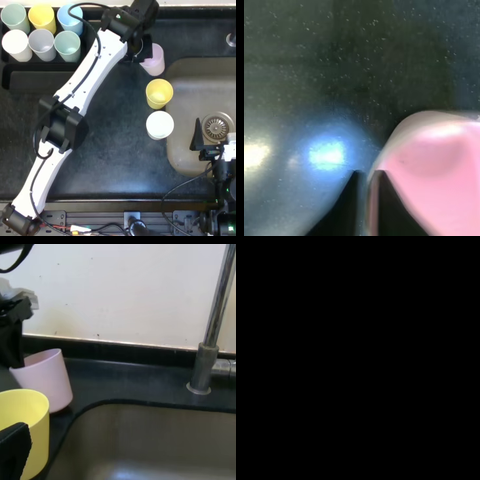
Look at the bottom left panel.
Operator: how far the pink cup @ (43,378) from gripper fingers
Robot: 22.3 cm
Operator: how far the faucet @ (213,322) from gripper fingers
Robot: 29.6 cm
